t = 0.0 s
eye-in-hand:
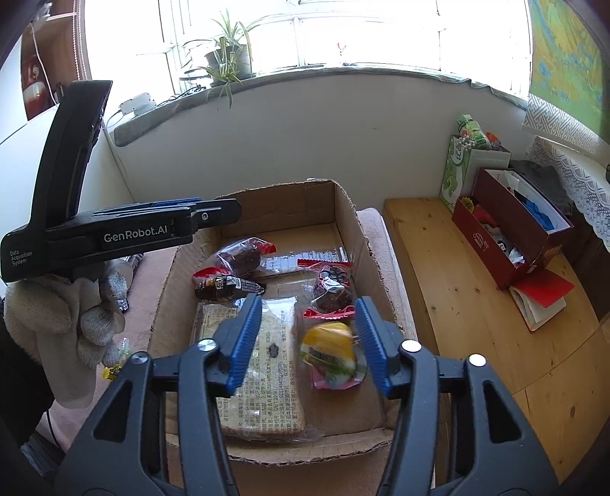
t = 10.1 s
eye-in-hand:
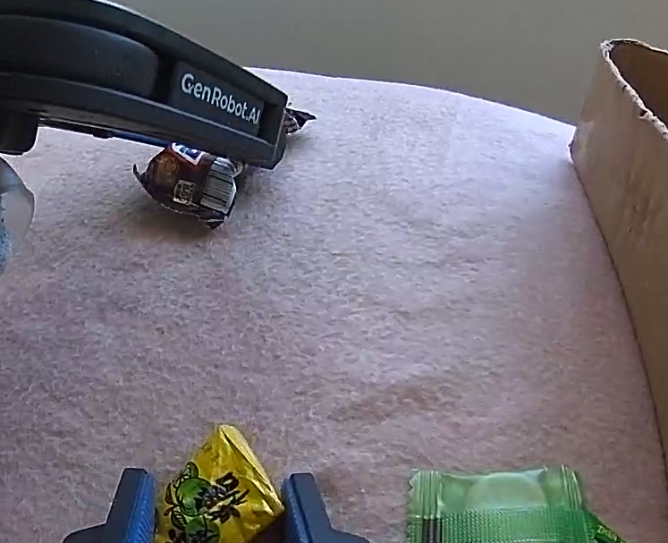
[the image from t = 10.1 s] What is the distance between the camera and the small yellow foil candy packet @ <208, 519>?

4.2 inches

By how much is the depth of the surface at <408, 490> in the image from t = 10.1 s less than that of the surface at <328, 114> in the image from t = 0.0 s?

18.0 inches

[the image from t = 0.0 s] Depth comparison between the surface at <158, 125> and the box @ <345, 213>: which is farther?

the surface at <158, 125>

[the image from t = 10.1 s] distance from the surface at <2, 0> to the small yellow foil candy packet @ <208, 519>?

4.3 inches

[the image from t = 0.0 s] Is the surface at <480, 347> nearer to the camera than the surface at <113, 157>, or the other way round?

the surface at <480, 347>

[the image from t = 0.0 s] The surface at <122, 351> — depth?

7.4 inches

